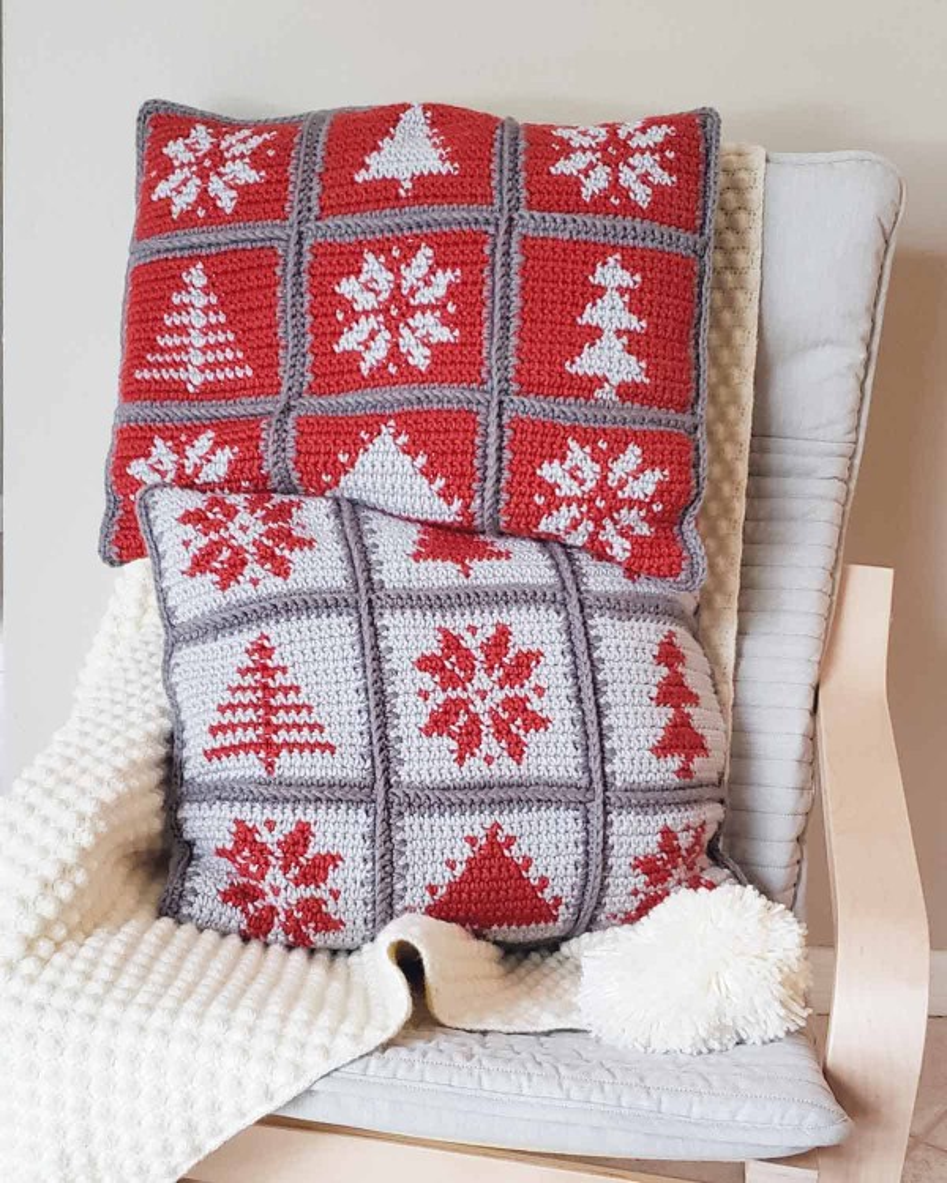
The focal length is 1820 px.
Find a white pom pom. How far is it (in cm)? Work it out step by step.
Location: (698, 974)
Edge pixels: (580, 996), (804, 955)
Apparent span = √((804 - 580)² + (996 - 955)²) = 228 px
Actual span ≈ 17.0 cm
Distance from the camera = focal length × actual span / apparent span = 1820 × 17.0 / 228 = 135.7 cm
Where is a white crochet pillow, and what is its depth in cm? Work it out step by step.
Location: (420, 729)
Edge pixels: (169, 658), (718, 805)
Apparent span = √((718 - 169)² + (805 - 658)²) = 568 px
Actual span ≈ 45.6 cm
Distance from the camera = focal length × actual span / apparent span = 1820 × 45.6 / 568 = 146.1 cm
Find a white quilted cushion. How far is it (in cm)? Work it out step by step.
Location: (583, 1098)
Edge pixels: (284, 1108), (838, 1108)
Apparent span = 838 - 284 = 554 px
Actual span ≈ 39.1 cm
Distance from the camera = focal length × actual span / apparent span = 1820 × 39.1 / 554 = 128.5 cm
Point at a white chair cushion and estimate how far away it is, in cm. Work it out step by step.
Location: (801, 481)
Edge pixels: (763, 885), (838, 153)
Apparent span = √((838 - 763)² + (885 - 153)²) = 736 px
Actual span ≈ 65.3 cm
Distance from the camera = focal length × actual span / apparent span = 1820 × 65.3 / 736 = 161.5 cm
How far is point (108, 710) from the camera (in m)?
1.520
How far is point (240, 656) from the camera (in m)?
1.459
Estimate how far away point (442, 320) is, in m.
1.501
